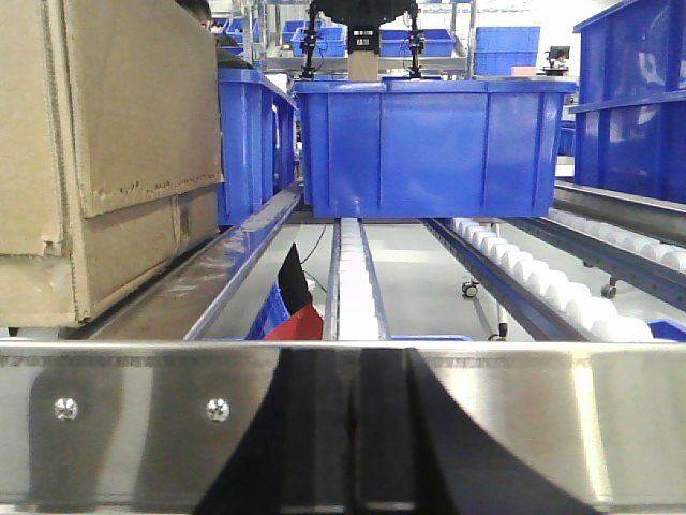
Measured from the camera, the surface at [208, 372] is 0.22 m away.
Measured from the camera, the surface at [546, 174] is 0.69 m away.
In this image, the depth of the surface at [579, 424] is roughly 0.21 m.
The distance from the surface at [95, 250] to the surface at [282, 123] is 0.62 m.
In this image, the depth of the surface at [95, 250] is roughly 0.29 m.
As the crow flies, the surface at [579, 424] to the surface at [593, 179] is 0.77 m.
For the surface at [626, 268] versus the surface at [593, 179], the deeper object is the surface at [593, 179].
